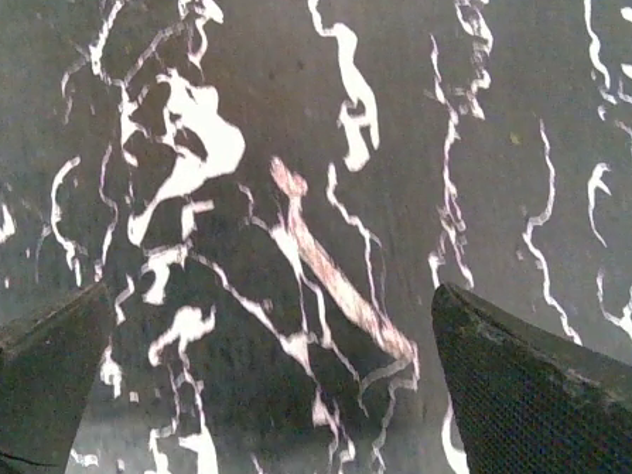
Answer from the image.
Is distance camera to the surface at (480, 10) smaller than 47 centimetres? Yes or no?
Yes.
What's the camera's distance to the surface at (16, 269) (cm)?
16.4 centimetres.
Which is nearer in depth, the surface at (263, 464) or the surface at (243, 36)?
The surface at (263, 464).
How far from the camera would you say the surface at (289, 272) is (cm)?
17.5 centimetres.
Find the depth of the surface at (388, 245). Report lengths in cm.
18.1 centimetres.
